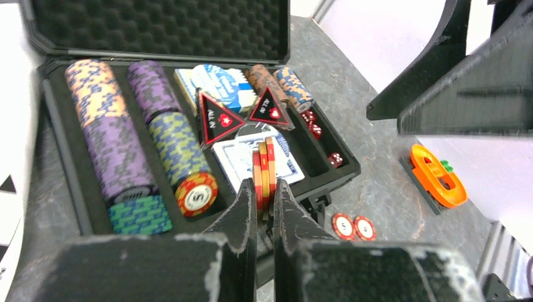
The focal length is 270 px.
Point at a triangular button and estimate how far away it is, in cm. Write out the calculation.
Location: (222, 122)
Opposite edges: (202, 91), (226, 136)
Apparent span = √((226 − 202)² + (136 − 91)²) = 51 px
Actual span ≈ 5.4 cm
Depth = focal length × actual span ÷ apparent span = 270 × 5.4 ÷ 51 = 28.6 cm
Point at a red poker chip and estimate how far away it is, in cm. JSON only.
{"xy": [341, 221], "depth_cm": 38.0}
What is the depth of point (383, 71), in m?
0.72
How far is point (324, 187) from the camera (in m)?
0.33
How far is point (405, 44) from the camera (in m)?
0.67
